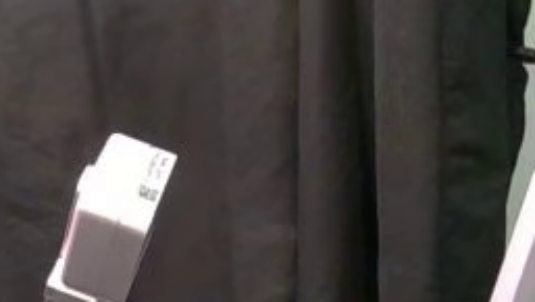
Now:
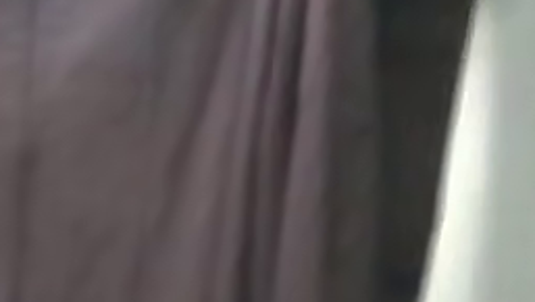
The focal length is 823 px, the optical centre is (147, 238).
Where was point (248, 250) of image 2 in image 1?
out of view
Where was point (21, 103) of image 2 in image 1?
out of view
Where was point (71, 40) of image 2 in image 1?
out of view
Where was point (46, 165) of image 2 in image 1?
out of view
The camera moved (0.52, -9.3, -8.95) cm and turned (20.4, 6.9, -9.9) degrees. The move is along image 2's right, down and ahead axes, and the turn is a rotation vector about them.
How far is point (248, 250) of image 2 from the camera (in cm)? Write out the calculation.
Same point in image 1: out of view, so can't triangulate
Depth: about 110.0 cm
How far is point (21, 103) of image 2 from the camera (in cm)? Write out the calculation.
Same point in image 1: out of view, so can't triangulate
Depth: about 126.9 cm
